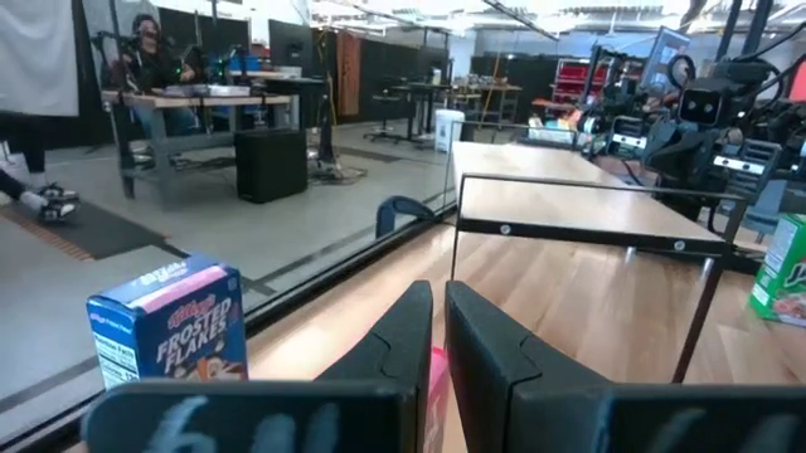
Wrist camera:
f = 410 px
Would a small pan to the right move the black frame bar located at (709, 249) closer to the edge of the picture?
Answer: no
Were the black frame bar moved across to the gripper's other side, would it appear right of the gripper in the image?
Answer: no
